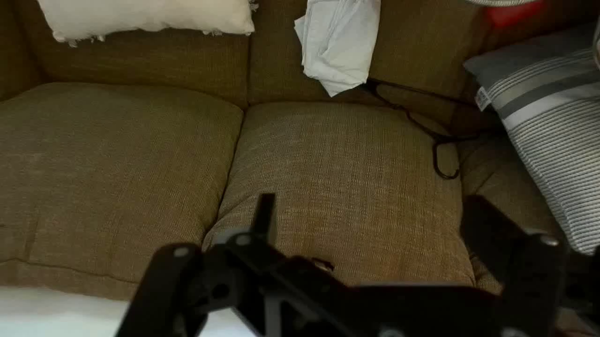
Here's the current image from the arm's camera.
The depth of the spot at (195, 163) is 29 inches.
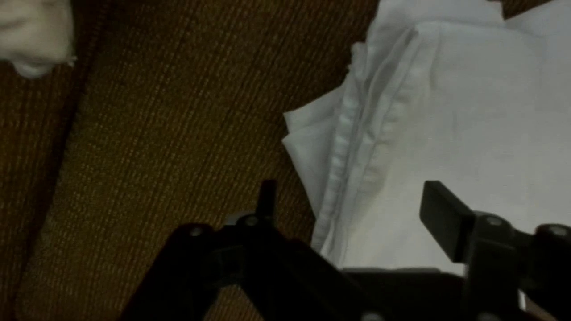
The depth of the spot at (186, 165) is 8 inches.
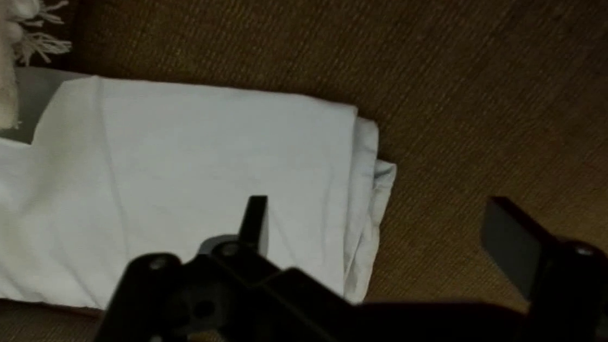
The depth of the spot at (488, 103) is 10 inches.
